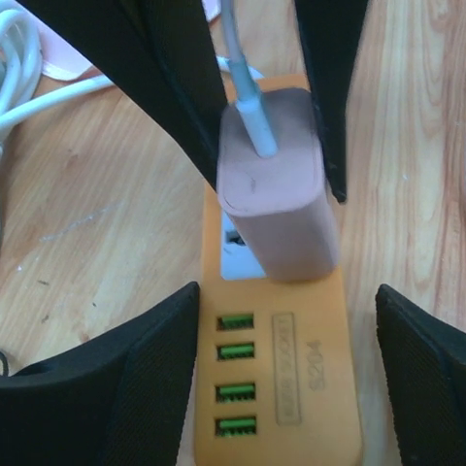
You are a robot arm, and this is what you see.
toward the pink cloth at [67, 65], the camera-relative depth direction for the orange power strip: farther
Best lateral move for the gripper to clear the pink cloth at [67, 65]: right.
To place the pink cloth at [67, 65] at the orange power strip, the robot would have to move it horizontally to the right in the image.
